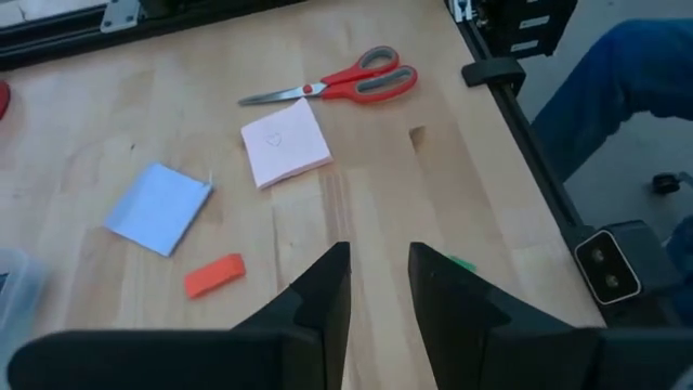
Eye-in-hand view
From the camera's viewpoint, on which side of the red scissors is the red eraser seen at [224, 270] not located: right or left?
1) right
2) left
1
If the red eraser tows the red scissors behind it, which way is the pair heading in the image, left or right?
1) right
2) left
2
